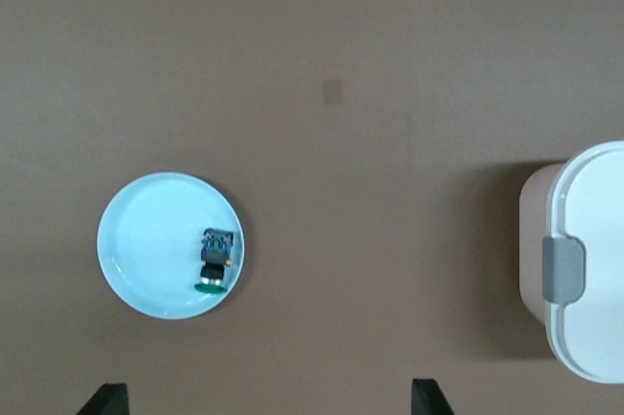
Width of the plate at (156, 221) greater than 9.4 centimetres?
1: Yes
2: No
1

